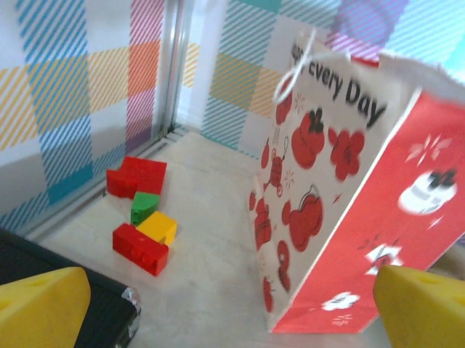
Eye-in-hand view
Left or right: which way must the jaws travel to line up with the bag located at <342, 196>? Right
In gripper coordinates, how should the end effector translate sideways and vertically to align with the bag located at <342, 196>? 8.2 cm right and 3.1 cm down
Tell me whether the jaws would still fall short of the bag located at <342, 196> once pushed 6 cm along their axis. Yes
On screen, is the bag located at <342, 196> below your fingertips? No
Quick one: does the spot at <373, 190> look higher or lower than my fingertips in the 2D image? Higher
